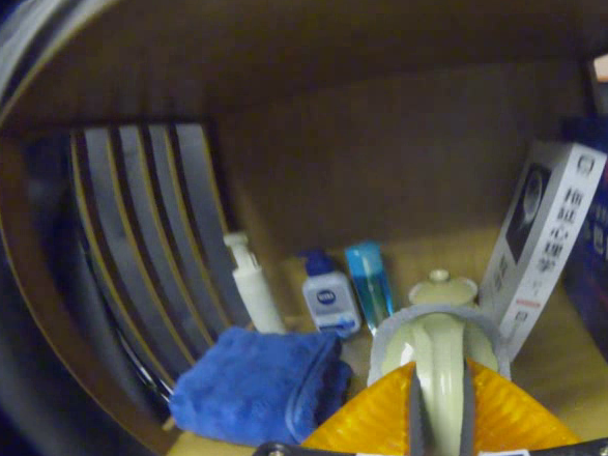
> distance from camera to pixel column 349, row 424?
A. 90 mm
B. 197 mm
A
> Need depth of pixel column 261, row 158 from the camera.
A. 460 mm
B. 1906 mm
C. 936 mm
A
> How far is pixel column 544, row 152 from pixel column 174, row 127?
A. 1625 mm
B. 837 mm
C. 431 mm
C
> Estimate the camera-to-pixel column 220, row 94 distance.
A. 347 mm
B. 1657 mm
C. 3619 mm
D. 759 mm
A
